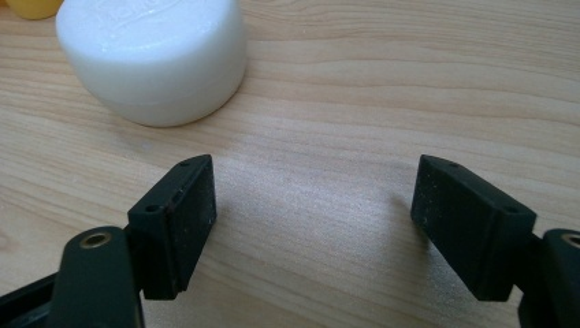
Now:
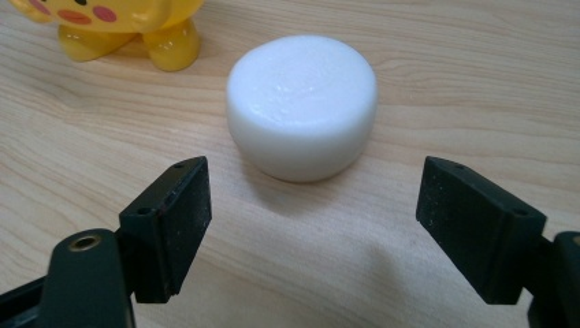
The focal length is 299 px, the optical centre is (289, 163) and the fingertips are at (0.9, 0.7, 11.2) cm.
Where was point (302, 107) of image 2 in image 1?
[136, 31]
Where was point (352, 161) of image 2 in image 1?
[226, 100]
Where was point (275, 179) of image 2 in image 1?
[143, 126]
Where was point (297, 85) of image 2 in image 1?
[136, 8]
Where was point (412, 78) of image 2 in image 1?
[308, 12]
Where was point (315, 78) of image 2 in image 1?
[158, 1]
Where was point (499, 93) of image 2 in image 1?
[398, 23]
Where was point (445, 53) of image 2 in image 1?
out of view
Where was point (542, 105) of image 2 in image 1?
[440, 32]
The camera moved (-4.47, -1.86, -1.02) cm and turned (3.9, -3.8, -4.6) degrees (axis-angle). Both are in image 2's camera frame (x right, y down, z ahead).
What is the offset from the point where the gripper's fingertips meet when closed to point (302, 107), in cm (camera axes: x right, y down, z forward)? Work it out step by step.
Same point in image 1: (136, 31)
Lens distortion: small
Without the rotation = (136, 31) rotated by (-3.9, 3.8, 4.6) degrees = (174, 48)
Disparity in x = 174 - 302 = -128 px
Pixels from centre = 174 - 289 = -115 px
Depth = (focal length * move right - pixels from centre * move ahead) / disparity = (299 * (-4.47) - (-115) * (-1.02)) / (-128) = (-1336.53 - 117.3) / (-128) = -1453.83 / (-128) = 11.4 cm
Right of the camera = (x - centre x) * depth / focal length = (302 - 289) * 11.4 / 299 = 0.5 cm
Down from the camera = (y - centre y) * depth / focal length = (107 - 163) * 11.4 / 299 = -2.1 cm
From the fingertips = (right, down, depth) - fingertips = (0.5, -2.1, 11.4) - (0.9, 0.7, 11.2) = (-0.4, -2.8, 0.2) cm
If I closed now, would that point be between the fingertips? no
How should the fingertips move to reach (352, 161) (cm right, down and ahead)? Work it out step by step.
Same point in image 1: (226, 100)
Lens distortion: small
Without the rotation = (226, 100) rotated by (-3.9, 3.8, 4.6) degrees = (251, 118)
Disparity in x = 251 - 352 = -101 px
Pixels from centre = 251 - 289 = -38 px
Depth = (focal length * move right - pixels from centre * move ahead) / disparity = (299 * (-4.47) - (-38) * (-1.02)) / (-101) = (-1336.53 - 38.76) / (-101) = -1375.29 / (-101) = 13.6 cm
Right of the camera = (x - centre x) * depth / focal length = (352 - 289) * 13.6 / 299 = 2.9 cm
Down from the camera = (y - centre y) * depth / focal length = (161 - 163) * 13.6 / 299 = -0.1 cm
From the fingertips = (right, down, depth) - fingertips = (2.9, -0.1, 13.6) - (0.9, 0.7, 11.2) = (2.0, -0.8, 2.4) cm
If I closed now, would that point be between the fingertips? no
